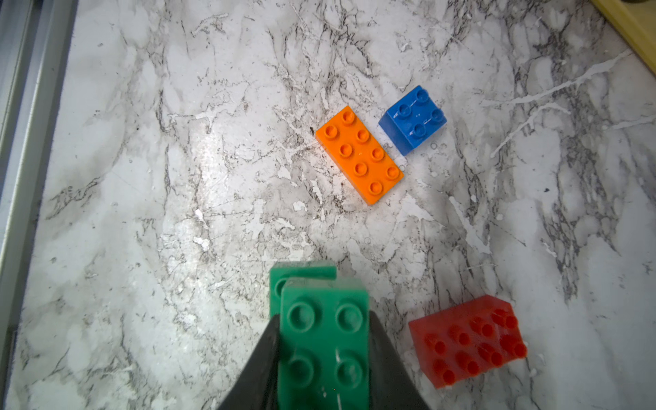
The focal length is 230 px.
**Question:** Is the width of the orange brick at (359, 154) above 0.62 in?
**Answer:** yep

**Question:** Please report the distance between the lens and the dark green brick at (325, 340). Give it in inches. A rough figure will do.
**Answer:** 3 in, roughly.

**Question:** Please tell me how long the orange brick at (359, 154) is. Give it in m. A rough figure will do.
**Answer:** Maybe 0.06 m.

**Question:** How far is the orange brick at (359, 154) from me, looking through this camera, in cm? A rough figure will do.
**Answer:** The depth is 16 cm.

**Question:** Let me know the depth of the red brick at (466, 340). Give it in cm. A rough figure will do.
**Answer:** I'd say 14 cm.

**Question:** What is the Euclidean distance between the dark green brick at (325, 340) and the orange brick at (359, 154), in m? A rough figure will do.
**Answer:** About 0.12 m.

